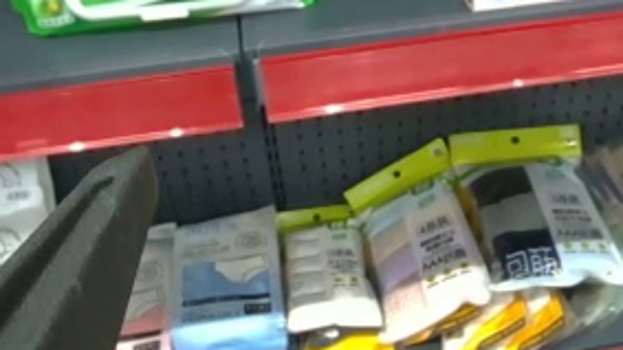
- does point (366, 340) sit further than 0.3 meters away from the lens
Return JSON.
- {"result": true}
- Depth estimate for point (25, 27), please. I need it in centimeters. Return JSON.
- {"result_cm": 50.0}
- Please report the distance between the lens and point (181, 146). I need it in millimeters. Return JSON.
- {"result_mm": 831}
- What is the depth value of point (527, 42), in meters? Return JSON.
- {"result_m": 0.448}
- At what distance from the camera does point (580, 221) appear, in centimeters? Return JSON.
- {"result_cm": 72.1}
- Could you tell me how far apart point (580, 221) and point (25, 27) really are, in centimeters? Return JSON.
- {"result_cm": 53.4}
